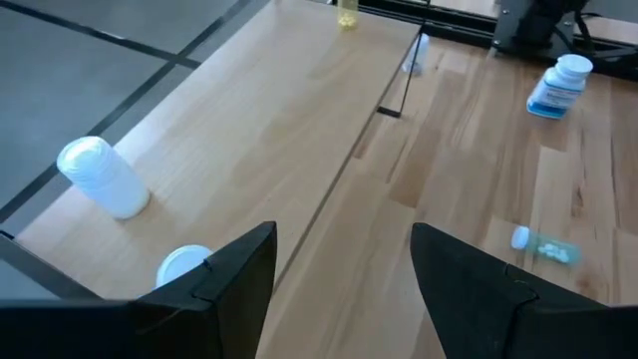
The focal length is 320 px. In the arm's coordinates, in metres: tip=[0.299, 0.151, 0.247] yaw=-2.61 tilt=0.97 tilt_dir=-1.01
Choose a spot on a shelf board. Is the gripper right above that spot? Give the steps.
Shelf board: pixel (249, 150)
Where the gripper would land: (344, 354)
Offset right in the image ≈ -0.078 m
Offset up in the image ≈ 0.138 m
Image right, in the arm's axes = (cos(yaw), sin(yaw)) = (cos(-2.61), sin(-2.61)) = (-0.862, -0.507)
Image up, in the arm's axes = (-sin(yaw), cos(yaw)) = (0.507, -0.862)
Move = offset right × image right + offset up × image up = -0.078 × (-0.862, -0.507) + 0.138 × (0.507, -0.862) = (0.137, -0.079) m
New position = tip + move = (0.299, 0.151) + (0.137, -0.079) = (0.436, 0.072) m
Length of the move = √(0.137² + (-0.079)²) = 0.158 m
Lined up (within 0.02 m)? 0.158 ≥ 0.02, so no
